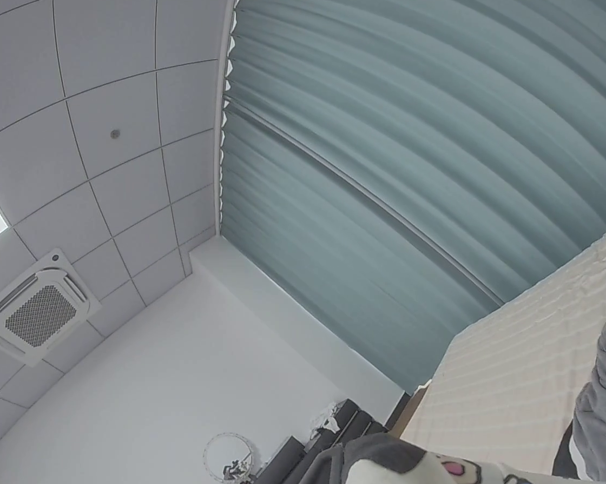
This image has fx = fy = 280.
What's the distance to the spot at column 144, row 377 from the camera position?
Approximately 2.55 m.

depth from camera for the spot at column 330, row 217
About 2.15 m.

Give me the depth of the spot at column 138, row 472.
Its depth is about 1.93 m.

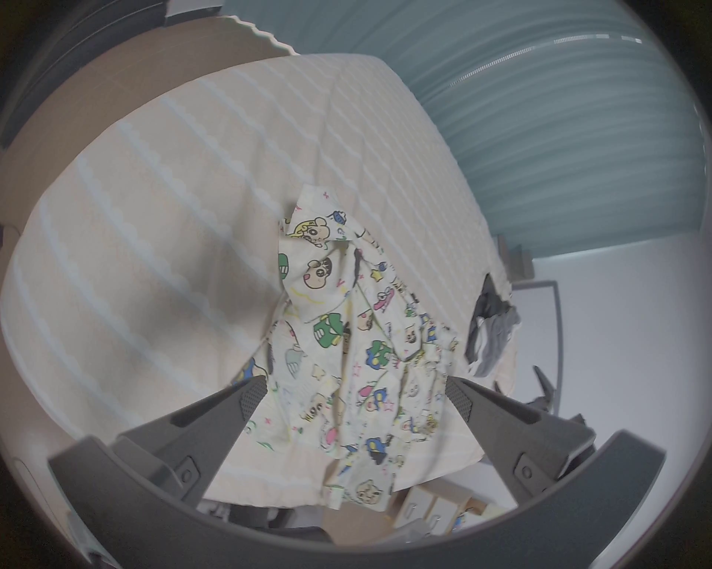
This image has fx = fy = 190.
What's the distance to the spot at column 308, row 429 from the camera position?
Approximately 0.22 m.

depth from camera for the spot at column 343, row 177
About 0.32 m.

Give me the depth of the spot at column 212, row 343.
Its depth is about 0.17 m.

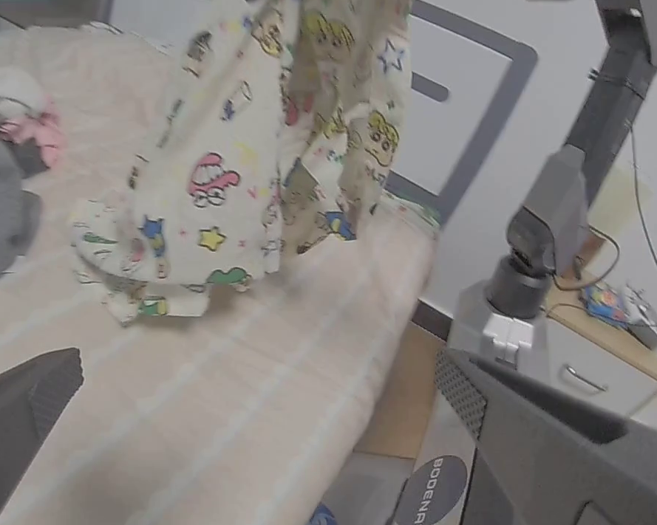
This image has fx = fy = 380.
What's the distance to the spot at column 228, row 458 from the camera position?
Approximately 0.37 m.

depth from camera for the spot at column 244, row 421
About 0.41 m.

Give me the depth of the spot at column 298, row 117.
Its depth is about 0.34 m.

